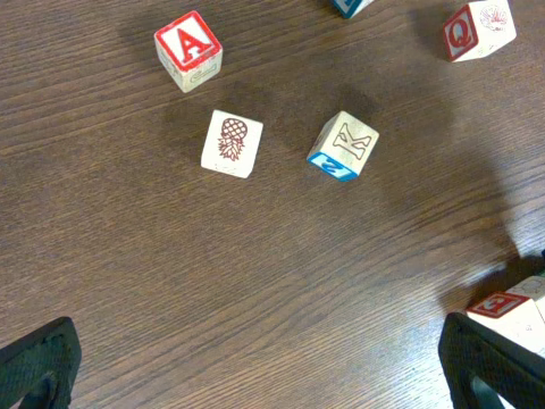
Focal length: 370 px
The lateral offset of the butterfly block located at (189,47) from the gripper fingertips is 4.3 centimetres to the left.
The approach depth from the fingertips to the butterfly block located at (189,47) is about 16.7 centimetres.
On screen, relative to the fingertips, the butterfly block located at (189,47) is higher.
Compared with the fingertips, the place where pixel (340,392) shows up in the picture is lower.
